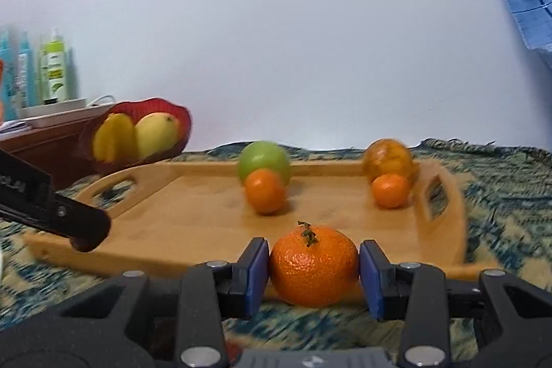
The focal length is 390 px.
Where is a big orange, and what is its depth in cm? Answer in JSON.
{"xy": [314, 263], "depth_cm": 12.8}
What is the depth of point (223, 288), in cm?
9.4
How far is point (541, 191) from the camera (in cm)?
39.8
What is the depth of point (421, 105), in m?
0.781
